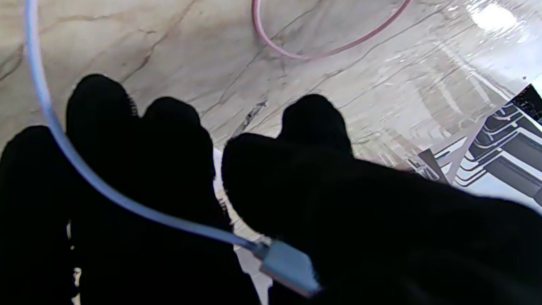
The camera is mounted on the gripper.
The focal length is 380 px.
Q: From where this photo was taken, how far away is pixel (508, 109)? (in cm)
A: Around 117.0 cm.
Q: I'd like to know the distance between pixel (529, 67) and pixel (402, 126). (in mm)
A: That's roughly 365 mm.
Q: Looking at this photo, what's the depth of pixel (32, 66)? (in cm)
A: Close to 11.1 cm.
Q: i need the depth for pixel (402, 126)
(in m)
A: 0.512 m or so.
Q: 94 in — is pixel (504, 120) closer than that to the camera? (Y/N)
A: Y
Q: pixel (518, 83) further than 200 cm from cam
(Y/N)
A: N
